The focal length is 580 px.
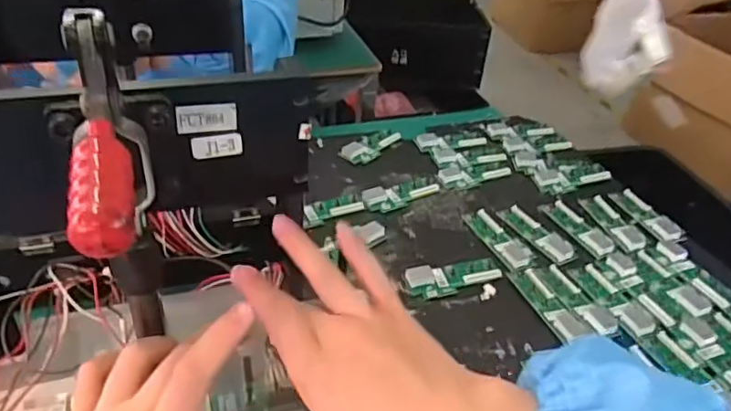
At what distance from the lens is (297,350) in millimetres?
299

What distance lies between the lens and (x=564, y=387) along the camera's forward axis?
0.273 metres

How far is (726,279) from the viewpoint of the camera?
599mm

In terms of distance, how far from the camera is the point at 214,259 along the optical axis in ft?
1.806

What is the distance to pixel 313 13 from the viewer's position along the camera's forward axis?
135.3 centimetres

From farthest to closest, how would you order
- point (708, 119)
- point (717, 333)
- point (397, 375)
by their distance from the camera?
point (708, 119) → point (717, 333) → point (397, 375)

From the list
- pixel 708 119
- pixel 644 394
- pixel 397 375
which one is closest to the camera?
pixel 644 394

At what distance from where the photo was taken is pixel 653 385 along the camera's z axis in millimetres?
252

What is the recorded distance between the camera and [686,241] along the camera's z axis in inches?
25.56

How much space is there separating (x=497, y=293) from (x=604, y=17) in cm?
38.6

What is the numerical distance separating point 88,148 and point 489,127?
0.694 meters

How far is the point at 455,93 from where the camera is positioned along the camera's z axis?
201.7cm

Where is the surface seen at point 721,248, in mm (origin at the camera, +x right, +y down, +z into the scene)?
(661, 81, 1086)

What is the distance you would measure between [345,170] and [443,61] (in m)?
1.387

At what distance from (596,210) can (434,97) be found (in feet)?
4.681

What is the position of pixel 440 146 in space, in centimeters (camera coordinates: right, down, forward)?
(10.2, -8.0, 79.6)

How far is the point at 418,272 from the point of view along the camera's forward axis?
579 mm

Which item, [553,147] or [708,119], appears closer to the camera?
[553,147]

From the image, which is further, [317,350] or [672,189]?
[672,189]

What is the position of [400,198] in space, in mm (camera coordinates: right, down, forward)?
(41, -8, 687)

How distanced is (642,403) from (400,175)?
20.00 inches

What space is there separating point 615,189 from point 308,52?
829 millimetres

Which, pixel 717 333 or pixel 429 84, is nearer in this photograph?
pixel 717 333
